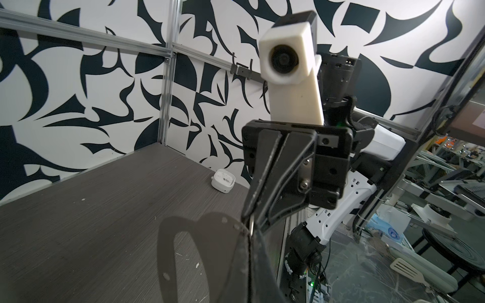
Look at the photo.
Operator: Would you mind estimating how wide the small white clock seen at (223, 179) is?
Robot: Approximately 9.2 centimetres
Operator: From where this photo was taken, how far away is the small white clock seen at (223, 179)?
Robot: Approximately 72.1 centimetres
